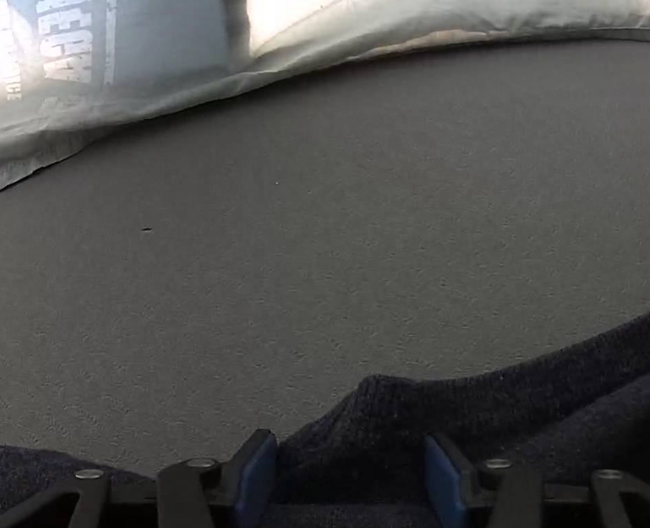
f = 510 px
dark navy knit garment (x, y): (557, 412)
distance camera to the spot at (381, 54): 29.6 cm
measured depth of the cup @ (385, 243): Cup not found
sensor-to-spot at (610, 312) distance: 18.9 cm
